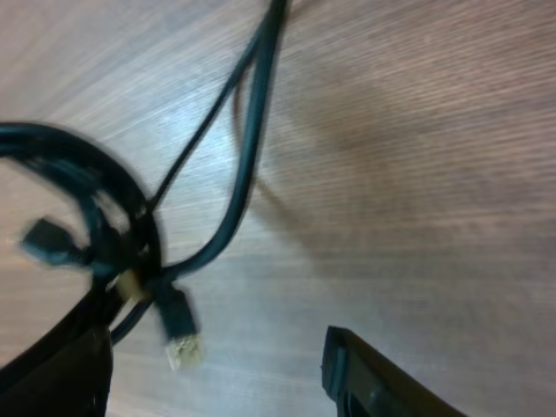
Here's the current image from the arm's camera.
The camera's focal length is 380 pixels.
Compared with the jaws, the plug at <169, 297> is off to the left.
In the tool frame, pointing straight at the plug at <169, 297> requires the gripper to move down.
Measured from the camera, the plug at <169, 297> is 6 inches away.
